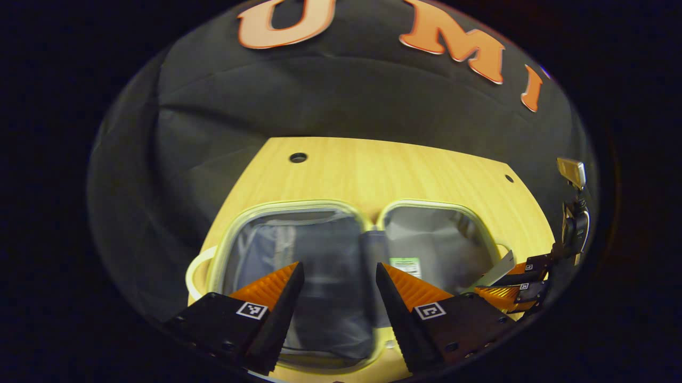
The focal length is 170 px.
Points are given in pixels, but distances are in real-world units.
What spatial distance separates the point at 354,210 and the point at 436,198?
0.865 feet

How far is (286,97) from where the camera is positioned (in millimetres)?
440

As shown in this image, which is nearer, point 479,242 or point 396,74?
point 479,242

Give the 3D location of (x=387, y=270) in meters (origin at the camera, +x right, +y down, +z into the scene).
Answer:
(0.037, 0.069, 0.120)

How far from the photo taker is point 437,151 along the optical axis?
1.861 ft

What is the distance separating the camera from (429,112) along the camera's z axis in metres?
0.444

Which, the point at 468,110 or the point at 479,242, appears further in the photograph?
the point at 468,110

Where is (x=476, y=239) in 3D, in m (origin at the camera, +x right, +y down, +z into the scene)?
(0.260, 0.098, 0.240)

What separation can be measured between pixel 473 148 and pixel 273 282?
77.9 centimetres

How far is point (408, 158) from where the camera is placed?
0.517 m

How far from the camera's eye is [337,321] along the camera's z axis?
0.543 ft

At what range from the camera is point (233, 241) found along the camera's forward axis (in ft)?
0.738

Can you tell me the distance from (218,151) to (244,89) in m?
0.318

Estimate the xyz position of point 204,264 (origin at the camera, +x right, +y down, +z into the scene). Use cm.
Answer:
(-24.6, 14.5, 21.1)

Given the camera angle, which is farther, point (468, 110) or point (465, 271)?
point (468, 110)

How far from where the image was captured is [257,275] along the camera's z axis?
0.697 ft

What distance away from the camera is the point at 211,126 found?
47.7cm

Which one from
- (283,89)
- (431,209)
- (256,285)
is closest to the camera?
(256,285)

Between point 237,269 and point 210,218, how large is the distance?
724 mm

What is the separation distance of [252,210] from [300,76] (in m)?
0.440

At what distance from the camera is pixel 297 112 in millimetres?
489

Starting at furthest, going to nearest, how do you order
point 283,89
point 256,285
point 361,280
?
point 283,89, point 361,280, point 256,285

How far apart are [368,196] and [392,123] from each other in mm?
311
